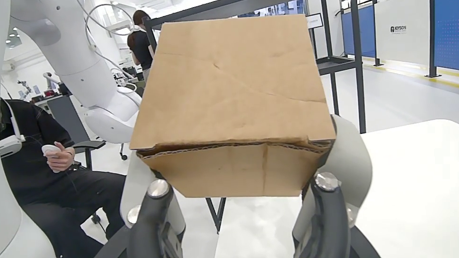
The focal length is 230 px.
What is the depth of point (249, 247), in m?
0.368
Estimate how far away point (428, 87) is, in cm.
233.0
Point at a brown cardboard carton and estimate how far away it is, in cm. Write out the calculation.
Location: (233, 116)
Endpoints: (139, 111), (326, 104)
Size in pixels = √((326 − 139)² + (111 − 104)²) = 187 px
Real size ≈ 7.9 cm
Depth = focal length × real size / size in pixels = 230 × 7.9 / 187 = 9.7 cm
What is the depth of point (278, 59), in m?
0.106
